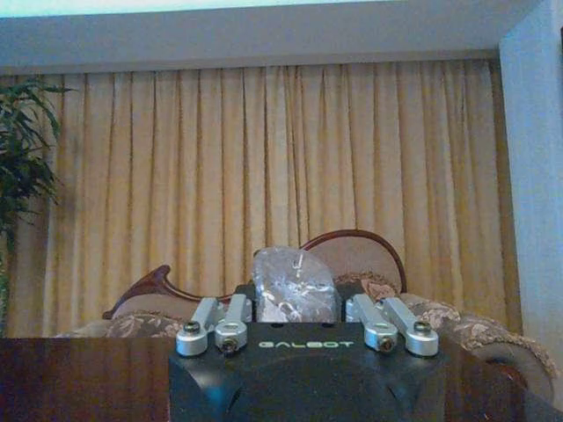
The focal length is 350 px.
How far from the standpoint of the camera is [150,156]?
8.480 ft

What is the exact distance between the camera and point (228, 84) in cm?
260.6

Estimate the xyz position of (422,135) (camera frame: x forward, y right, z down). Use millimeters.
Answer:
(2529, 1068, -571)

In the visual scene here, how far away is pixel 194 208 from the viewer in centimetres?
251.6

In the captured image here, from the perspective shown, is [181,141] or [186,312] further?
[181,141]

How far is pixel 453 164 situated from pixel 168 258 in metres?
2.177

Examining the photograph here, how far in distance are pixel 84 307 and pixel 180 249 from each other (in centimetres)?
83.0

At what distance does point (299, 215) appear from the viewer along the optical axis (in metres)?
2.513

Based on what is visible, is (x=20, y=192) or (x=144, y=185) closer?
(x=20, y=192)

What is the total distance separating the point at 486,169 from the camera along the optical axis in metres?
2.492

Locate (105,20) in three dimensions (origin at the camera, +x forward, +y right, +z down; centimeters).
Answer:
(190.4, -96.2, -107.6)

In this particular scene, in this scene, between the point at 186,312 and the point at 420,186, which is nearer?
the point at 186,312

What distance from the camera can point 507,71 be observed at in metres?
2.089

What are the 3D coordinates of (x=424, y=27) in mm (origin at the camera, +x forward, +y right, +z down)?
(2040, 875, -1109)

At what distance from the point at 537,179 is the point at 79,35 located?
2.751m

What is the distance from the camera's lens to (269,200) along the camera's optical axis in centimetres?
248.4

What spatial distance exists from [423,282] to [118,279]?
2.220 m

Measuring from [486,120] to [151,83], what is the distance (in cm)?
252.7

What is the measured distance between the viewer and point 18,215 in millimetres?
2531

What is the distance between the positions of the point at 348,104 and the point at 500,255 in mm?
1539

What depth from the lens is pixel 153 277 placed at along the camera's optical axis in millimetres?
1957
